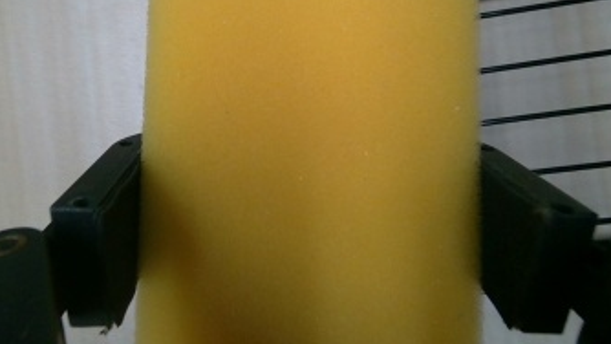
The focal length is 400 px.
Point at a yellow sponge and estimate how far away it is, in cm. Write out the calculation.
Pixel: (310, 158)
Edges: (145, 133), (476, 133)
Span in pixels = 476 - 145 = 331 px
True span ≈ 5.9 cm
Depth = focal length × true span / span in pixels = 400 × 5.9 / 331 = 7.1 cm
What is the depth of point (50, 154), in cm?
18.8
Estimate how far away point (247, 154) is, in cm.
6.9
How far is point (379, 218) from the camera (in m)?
0.07
